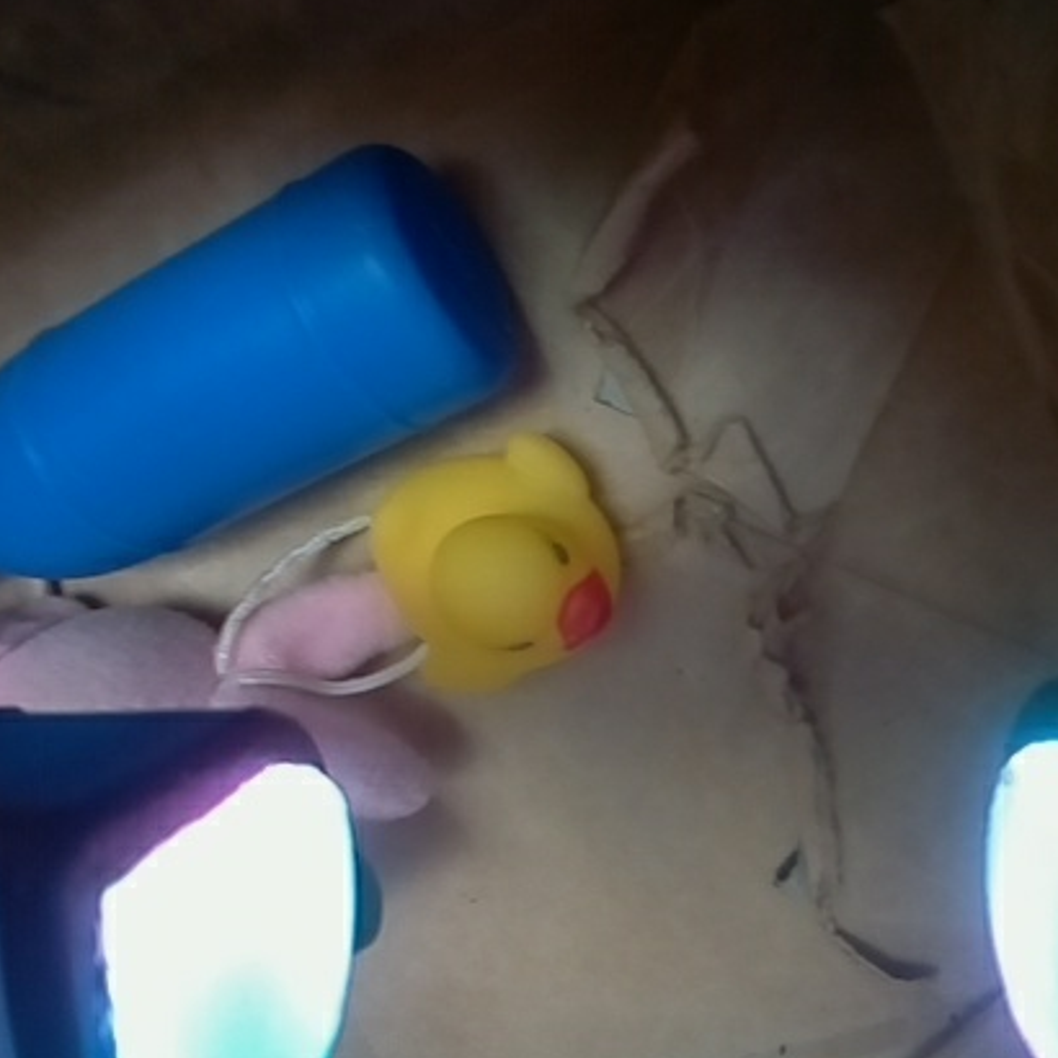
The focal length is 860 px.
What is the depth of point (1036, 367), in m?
0.12
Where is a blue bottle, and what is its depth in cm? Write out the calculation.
Location: (210, 439)
Edges: (101, 302), (220, 528)
Span in pixels = √((220 − 101)² + (528 − 302)²) = 255 px
Physical span ≈ 3.2 cm
Distance from the camera = focal length × physical span / span in pixels = 860 × 3.2 / 255 = 10.8 cm
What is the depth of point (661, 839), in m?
0.13
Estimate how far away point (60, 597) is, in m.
0.13
